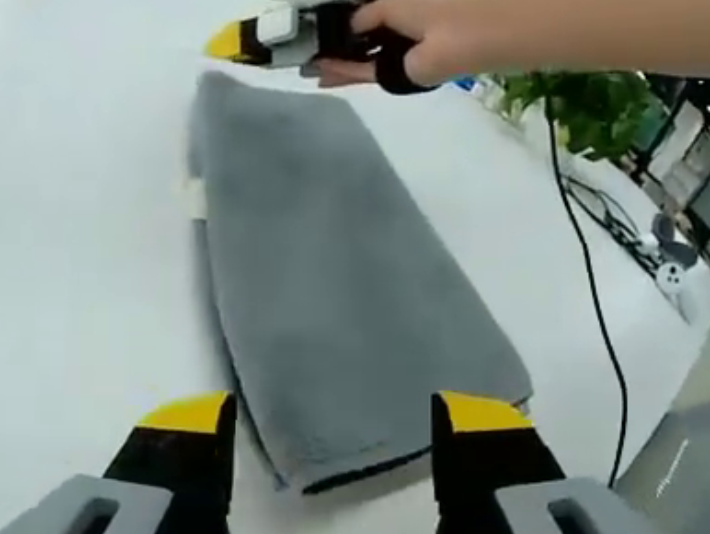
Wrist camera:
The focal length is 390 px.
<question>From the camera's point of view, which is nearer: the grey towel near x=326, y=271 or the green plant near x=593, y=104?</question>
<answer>grey towel</answer>
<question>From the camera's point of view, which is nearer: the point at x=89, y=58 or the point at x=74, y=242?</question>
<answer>point at x=74, y=242</answer>
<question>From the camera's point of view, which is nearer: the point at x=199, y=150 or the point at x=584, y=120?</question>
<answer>point at x=199, y=150</answer>
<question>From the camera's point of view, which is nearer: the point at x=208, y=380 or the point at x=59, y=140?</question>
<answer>point at x=208, y=380</answer>
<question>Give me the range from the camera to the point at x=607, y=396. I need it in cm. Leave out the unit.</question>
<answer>28.6</answer>
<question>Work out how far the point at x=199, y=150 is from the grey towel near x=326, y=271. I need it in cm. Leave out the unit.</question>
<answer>14.4</answer>
